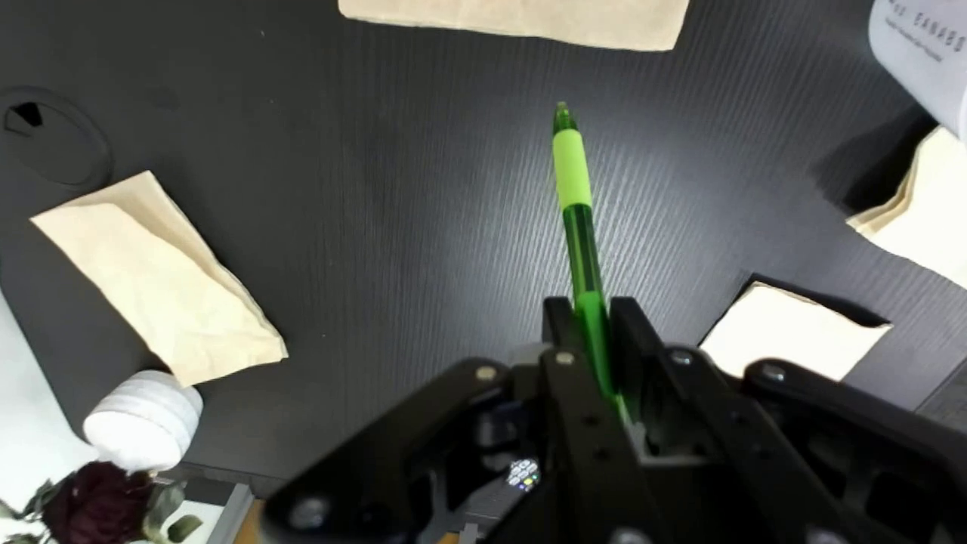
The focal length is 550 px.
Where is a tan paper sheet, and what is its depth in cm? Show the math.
Pixel: (636, 25)
Endpoints: (400, 25), (681, 25)
Span in pixels = 681 - 400 = 281 px
Physical span: about 13.6 cm
Depth = focal length * physical span / span in pixels = 550 * 13.6 / 281 = 26.6 cm
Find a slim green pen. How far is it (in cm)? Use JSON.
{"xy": [569, 144], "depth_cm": 18.9}
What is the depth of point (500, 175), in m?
0.325
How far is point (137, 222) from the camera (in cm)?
37.1
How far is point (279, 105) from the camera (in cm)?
31.2
